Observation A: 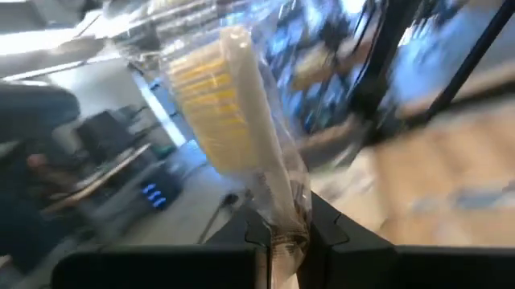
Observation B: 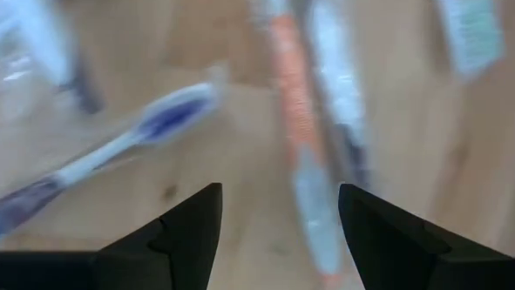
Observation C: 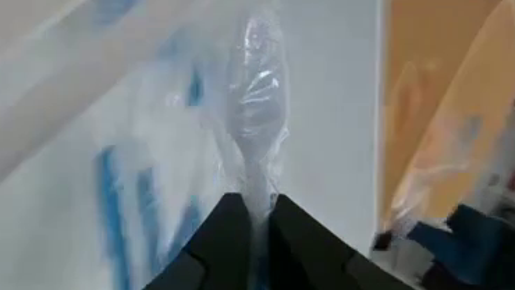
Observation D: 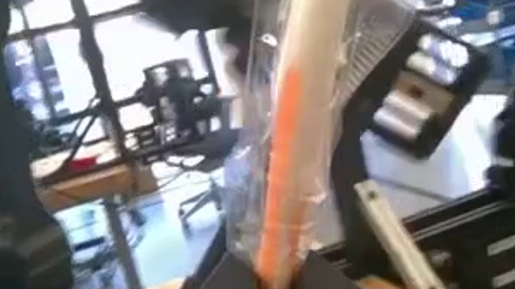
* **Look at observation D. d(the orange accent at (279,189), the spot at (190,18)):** 0.20 m
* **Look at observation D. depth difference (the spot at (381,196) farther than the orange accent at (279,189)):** 0.51 m
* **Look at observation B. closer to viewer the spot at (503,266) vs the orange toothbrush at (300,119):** the spot at (503,266)
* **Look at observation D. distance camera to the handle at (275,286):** 0.10 m
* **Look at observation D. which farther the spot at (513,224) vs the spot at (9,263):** the spot at (513,224)
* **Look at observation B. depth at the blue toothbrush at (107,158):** 0.11 m
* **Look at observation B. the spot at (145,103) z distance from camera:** 0.11 m
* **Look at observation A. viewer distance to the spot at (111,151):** 3.56 m
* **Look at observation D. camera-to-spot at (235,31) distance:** 0.28 m
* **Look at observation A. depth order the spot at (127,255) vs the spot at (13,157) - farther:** the spot at (13,157)
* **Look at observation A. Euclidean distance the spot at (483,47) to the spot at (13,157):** 4.11 m
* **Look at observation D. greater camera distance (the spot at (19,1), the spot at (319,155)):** the spot at (19,1)
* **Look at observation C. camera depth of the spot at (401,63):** 0.25 m
